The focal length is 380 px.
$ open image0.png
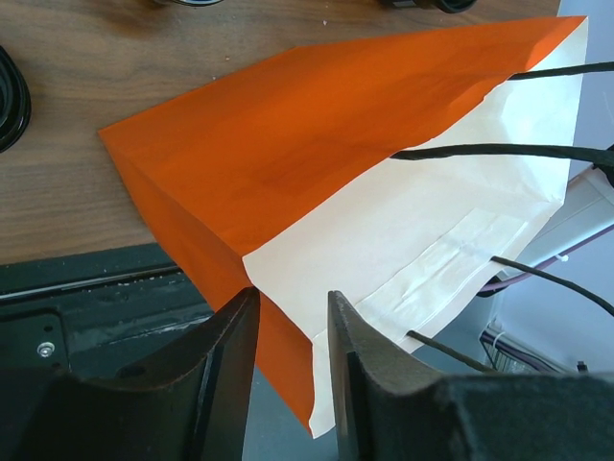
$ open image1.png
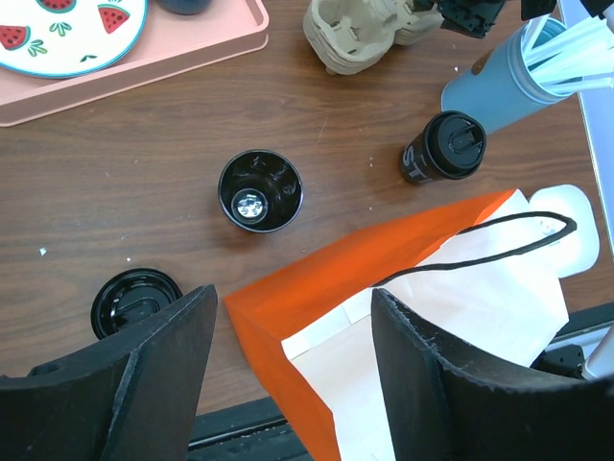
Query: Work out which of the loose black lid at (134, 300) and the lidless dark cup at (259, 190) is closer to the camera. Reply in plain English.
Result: That would be the loose black lid.
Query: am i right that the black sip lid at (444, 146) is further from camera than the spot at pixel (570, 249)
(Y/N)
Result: N
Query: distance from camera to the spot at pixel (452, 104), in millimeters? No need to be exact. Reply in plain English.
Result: Approximately 577 mm.
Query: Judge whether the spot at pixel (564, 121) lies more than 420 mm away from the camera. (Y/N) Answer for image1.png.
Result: Y
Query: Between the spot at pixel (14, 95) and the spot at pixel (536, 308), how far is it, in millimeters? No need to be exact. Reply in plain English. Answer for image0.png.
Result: The distance is about 889 mm.
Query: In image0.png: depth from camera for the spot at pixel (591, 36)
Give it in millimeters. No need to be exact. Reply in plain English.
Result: 636 mm, roughly.
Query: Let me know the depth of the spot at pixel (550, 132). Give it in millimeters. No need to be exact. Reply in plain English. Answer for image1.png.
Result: I'd estimate 663 mm.
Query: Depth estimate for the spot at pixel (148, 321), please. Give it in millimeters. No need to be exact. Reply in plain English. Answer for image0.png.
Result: 389 mm, roughly.
